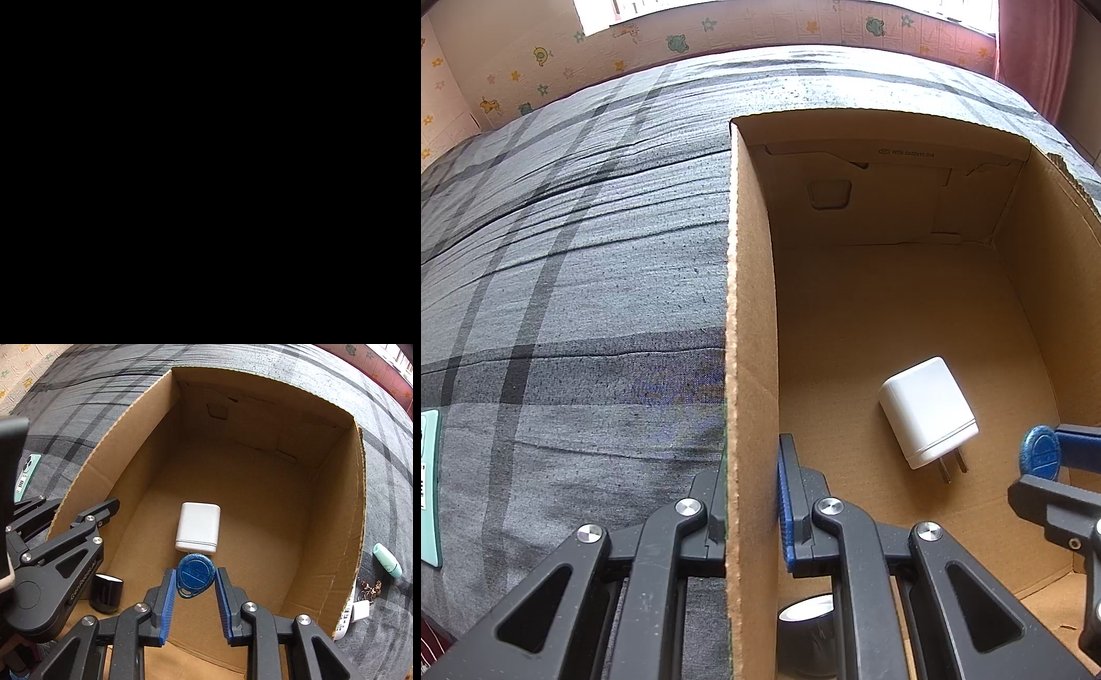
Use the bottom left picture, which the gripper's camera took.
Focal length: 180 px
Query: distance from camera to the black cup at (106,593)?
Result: Approximately 16.0 cm.
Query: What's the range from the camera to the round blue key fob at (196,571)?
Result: Approximately 11.4 cm.
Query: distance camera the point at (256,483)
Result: Approximately 22.1 cm.
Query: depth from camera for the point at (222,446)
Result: Approximately 24.3 cm.
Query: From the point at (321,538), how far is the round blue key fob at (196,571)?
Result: Approximately 12.9 cm.
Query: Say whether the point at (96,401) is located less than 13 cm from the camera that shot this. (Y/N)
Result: N.
